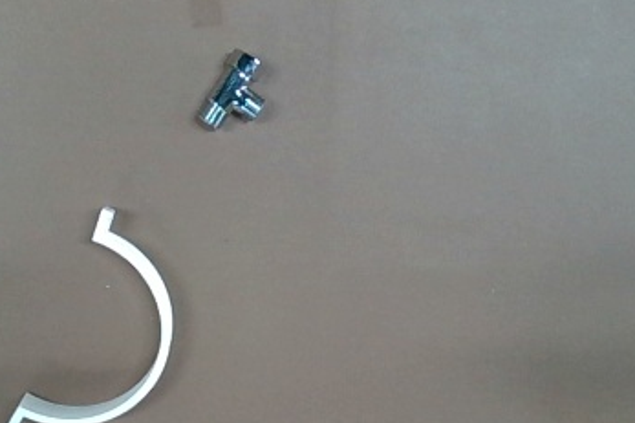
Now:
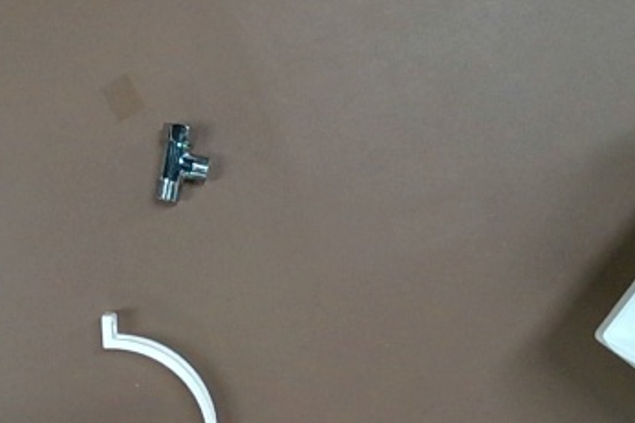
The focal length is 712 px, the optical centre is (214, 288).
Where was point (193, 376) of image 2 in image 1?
[164, 298]
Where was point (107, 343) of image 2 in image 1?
[96, 236]
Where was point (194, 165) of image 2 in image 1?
[248, 101]
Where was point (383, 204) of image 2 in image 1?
[404, 210]
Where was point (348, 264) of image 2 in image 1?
[349, 252]
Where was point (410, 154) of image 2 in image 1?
[448, 175]
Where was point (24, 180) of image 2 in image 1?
[76, 44]
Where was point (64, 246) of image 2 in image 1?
[91, 126]
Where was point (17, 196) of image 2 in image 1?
[63, 58]
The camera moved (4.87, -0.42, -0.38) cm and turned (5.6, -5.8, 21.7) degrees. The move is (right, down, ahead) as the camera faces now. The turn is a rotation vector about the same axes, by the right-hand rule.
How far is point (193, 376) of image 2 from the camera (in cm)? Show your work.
In image 1: (164, 298)
Lens distortion: small
Corrected for the turn = (164, 298) rotated by (-5.6, 5.8, -21.7) degrees = (255, 371)
Parallax in x = 255 - 193 = 62 px
Pixels from centre = 255 - 214 = 41 px
Depth = (focal length * move right - pixels from centre * move ahead) / parallax = (712 * 4.87 - 41 * (-0.38)) / 62 = (3467.44 - (-15.58)) / 62 = 3483.02 / 62 = 56.2 cm
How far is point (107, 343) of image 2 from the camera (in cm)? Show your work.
In image 1: (96, 236)
Lens distortion: small
Corrected for the turn = (96, 236) rotated by (-5.6, 5.8, -21.7) degrees = (170, 338)
Parallax in x = 170 - 107 = 63 px
Pixels from centre = 170 - 214 = -44 px
Depth = (focal length * move right - pixels from centre * move ahead) / parallax = (712 * 4.87 - (-44) * (-0.38)) / 63 = (3467.44 - 16.72) / 63 = 3450.72 / 63 = 54.8 cm
